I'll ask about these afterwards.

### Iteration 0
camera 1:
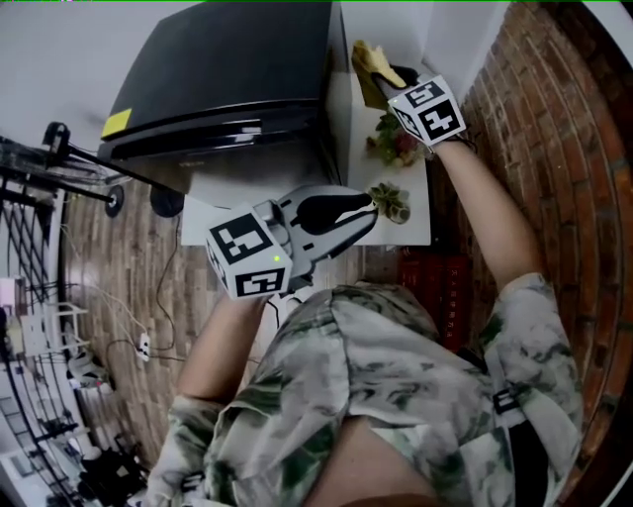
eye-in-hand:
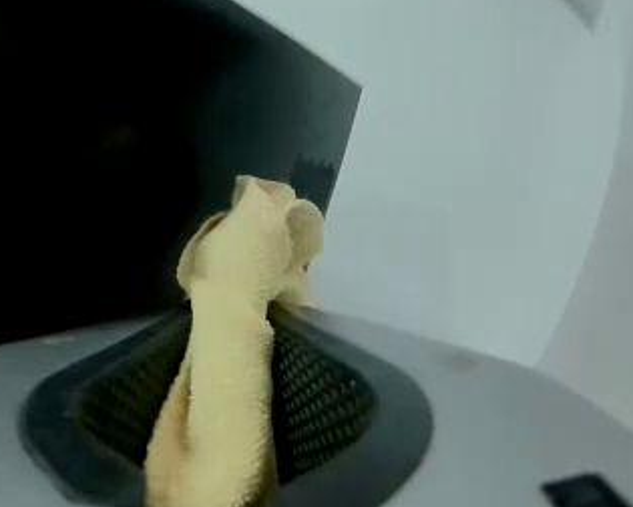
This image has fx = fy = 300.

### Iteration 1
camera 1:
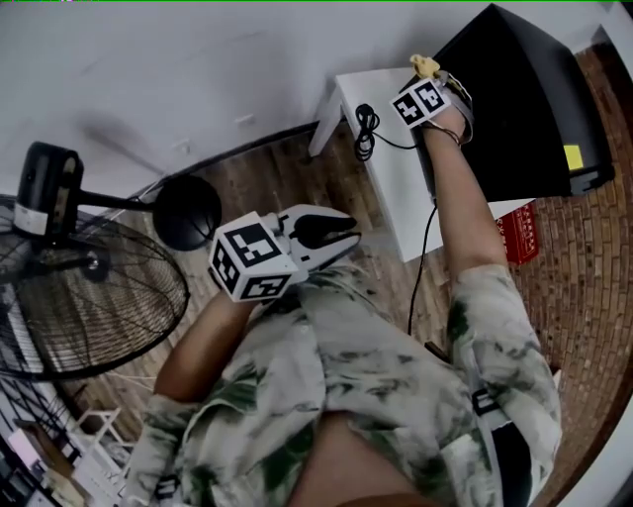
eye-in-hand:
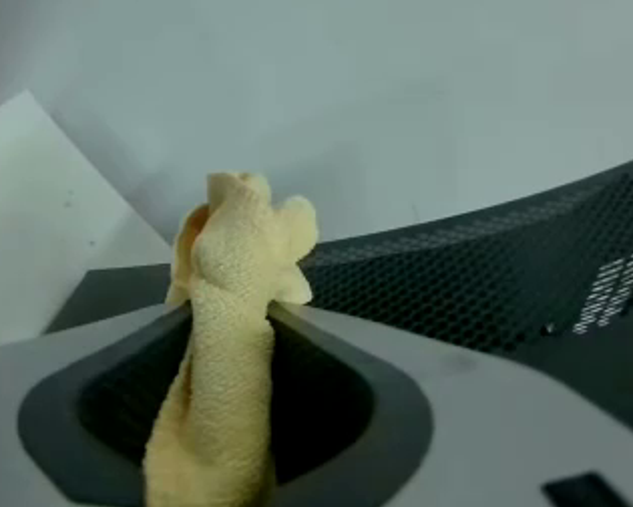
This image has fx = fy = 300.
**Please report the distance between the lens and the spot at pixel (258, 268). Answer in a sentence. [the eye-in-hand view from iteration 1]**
The spot at pixel (258, 268) appears at a camera distance of 11 centimeters.

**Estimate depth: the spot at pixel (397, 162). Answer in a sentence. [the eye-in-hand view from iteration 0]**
The spot at pixel (397, 162) is at a depth of 50 centimeters.

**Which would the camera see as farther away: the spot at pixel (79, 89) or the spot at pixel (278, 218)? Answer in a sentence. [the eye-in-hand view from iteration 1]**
Between the spot at pixel (79, 89) and the spot at pixel (278, 218), the object deeper in the scene is the spot at pixel (79, 89).

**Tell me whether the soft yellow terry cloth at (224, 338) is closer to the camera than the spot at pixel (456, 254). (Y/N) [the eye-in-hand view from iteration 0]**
Y

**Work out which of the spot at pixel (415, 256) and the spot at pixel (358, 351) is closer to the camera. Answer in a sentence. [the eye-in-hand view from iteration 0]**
The spot at pixel (415, 256) and the spot at pixel (358, 351) differ in depth, and the closer of them is the spot at pixel (358, 351).

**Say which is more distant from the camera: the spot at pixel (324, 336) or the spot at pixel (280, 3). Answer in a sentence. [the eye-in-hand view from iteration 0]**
Depth comparison of the spot at pixel (324, 336) and the spot at pixel (280, 3): the farther is the spot at pixel (280, 3).

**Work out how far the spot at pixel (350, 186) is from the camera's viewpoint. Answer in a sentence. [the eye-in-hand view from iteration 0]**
The spot at pixel (350, 186) lies at roughly 54 centimeters from the camera.

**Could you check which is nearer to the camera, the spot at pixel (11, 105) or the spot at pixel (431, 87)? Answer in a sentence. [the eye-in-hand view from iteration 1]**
The spot at pixel (11, 105) and the spot at pixel (431, 87) differ in depth, and the closer of them is the spot at pixel (11, 105).

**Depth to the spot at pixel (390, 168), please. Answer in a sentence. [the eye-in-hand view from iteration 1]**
Measured from the camera, the spot at pixel (390, 168) is 40 centimeters away.

